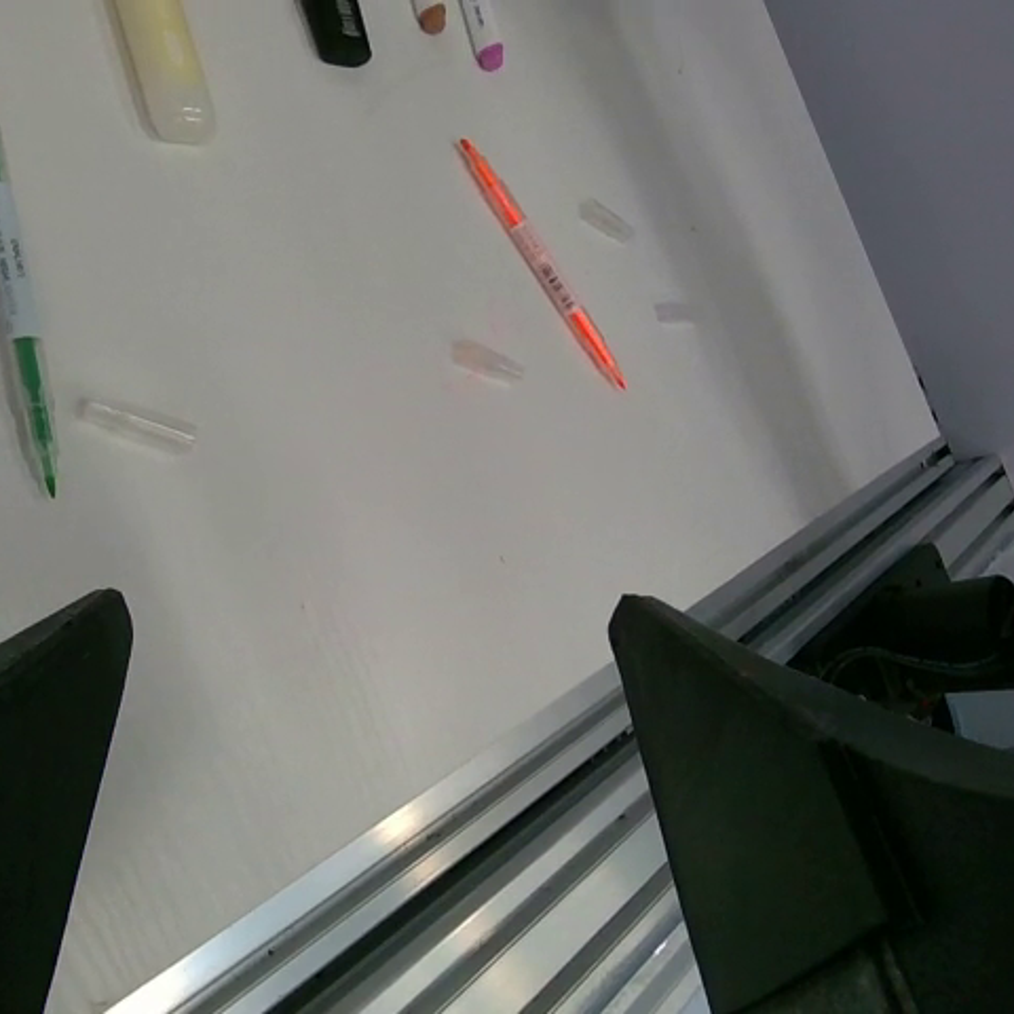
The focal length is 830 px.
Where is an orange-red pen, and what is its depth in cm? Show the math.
Location: (501, 201)
Edges: (462, 140), (620, 387)
Apparent size = √((620 - 462)² + (387 - 140)²) = 293 px
Actual size ≈ 13.7 cm
Distance from the camera = focal length · actual size / apparent size = 830 · 13.7 / 293 = 38.8 cm
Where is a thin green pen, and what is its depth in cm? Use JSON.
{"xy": [17, 322], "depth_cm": 23.2}
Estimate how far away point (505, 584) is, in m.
0.327
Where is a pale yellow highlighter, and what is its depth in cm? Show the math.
Location: (163, 53)
Edges: (136, 78), (196, 60)
Apparent size = √((196 - 136)² + (78 - 60)²) = 63 px
Actual size ≈ 2.2 cm
Distance from the camera = focal length · actual size / apparent size = 830 · 2.2 / 63 = 29.0 cm
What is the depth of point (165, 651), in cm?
24.0
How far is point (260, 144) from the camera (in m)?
0.307
